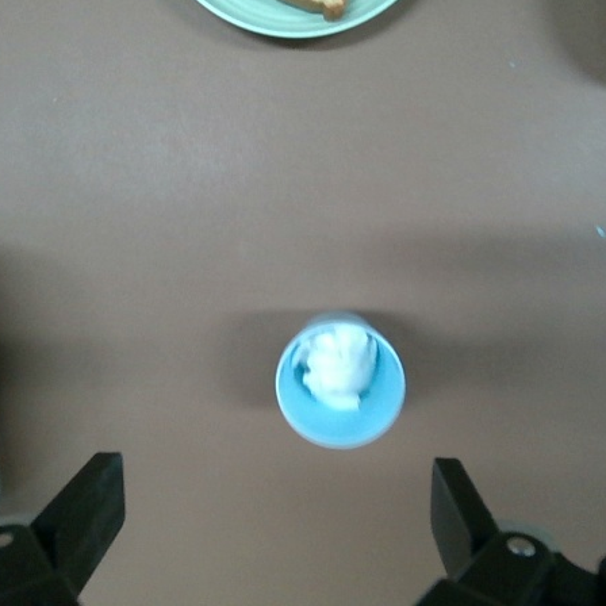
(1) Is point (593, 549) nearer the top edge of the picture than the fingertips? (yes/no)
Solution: no
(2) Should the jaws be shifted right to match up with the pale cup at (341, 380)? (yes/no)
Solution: yes
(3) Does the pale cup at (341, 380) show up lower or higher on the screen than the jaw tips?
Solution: higher
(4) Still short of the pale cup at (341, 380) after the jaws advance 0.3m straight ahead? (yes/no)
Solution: no
